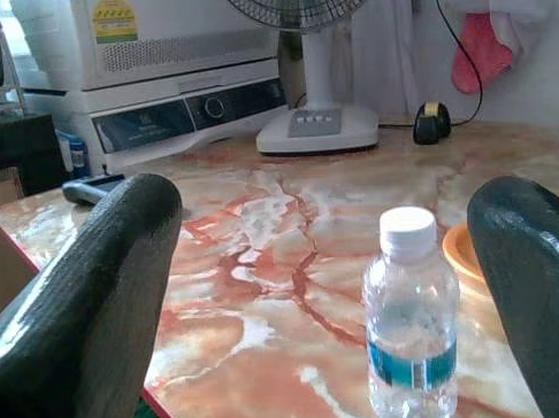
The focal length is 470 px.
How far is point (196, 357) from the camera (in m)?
0.356
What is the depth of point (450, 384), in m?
0.260
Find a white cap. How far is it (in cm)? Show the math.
Location: (407, 226)
Edges: (380, 232), (436, 232)
Apparent size = 436 - 380 = 56 px
Physical size ~ 2.9 cm
Distance from the camera = focal length * physical size / apparent size = 470 * 2.9 / 56 = 24.3 cm
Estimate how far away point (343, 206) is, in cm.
60.9
